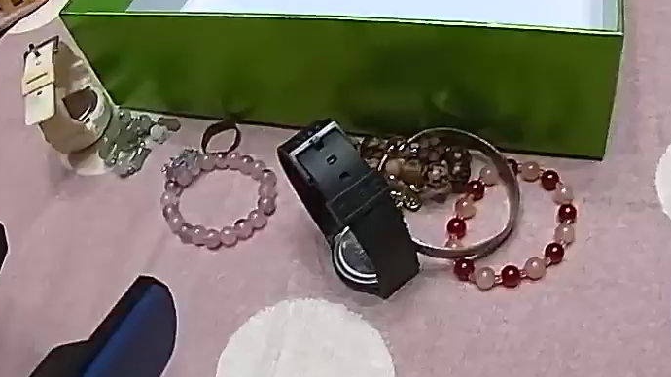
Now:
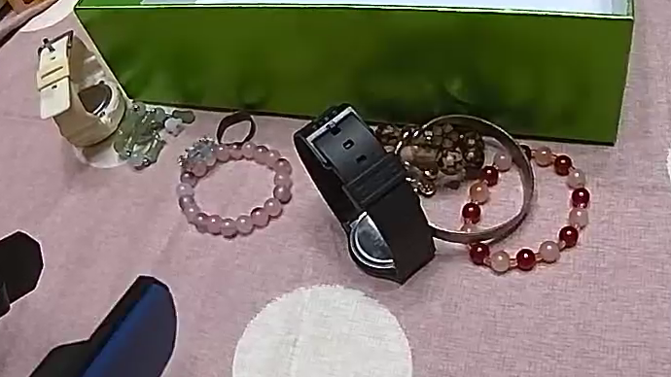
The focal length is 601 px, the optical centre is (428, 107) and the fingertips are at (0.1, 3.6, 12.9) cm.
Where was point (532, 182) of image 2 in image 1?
[518, 197]
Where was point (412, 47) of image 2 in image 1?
[399, 59]
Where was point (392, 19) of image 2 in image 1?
[379, 32]
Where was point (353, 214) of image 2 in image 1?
[336, 228]
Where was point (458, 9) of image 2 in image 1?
[446, 22]
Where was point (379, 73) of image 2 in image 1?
[365, 85]
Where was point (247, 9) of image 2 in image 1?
[233, 18]
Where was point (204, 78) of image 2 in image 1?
[190, 86]
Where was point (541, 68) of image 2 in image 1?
[528, 83]
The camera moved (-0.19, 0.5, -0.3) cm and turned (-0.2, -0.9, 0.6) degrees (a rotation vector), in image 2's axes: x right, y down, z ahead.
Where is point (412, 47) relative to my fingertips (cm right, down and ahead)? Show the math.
Same point in image 1: (399, 59)
Lens distortion: too large to triangulate
Depth by eye: about 24.8 cm
Right of the camera = (x - centre x) * depth / focal length = (412 - 428) * 24.8 / 601 = -0.7 cm
Down from the camera = (y - centre y) * depth / focal length = (47 - 107) * 24.8 / 601 = -2.5 cm
Offset = (right, down, depth) - fingertips = (-0.7, -2.5, 24.8) - (0.1, 3.6, 12.9) = (-0.8, -6.1, 11.9) cm
Between the fingers? no
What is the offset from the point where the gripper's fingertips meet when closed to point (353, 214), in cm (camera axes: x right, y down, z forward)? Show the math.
Same point in image 1: (336, 228)
Lens distortion: too large to triangulate
Depth by eye: about 25.2 cm
Right of the camera = (x - centre x) * depth / focal length = (353 - 428) * 25.2 / 601 = -3.1 cm
Down from the camera = (y - centre y) * depth / focal length = (214 - 107) * 25.2 / 601 = 4.5 cm
Offset = (right, down, depth) - fingertips = (-3.1, 4.5, 25.2) - (0.1, 3.6, 12.9) = (-3.2, 0.9, 12.3) cm
Between the fingers? no
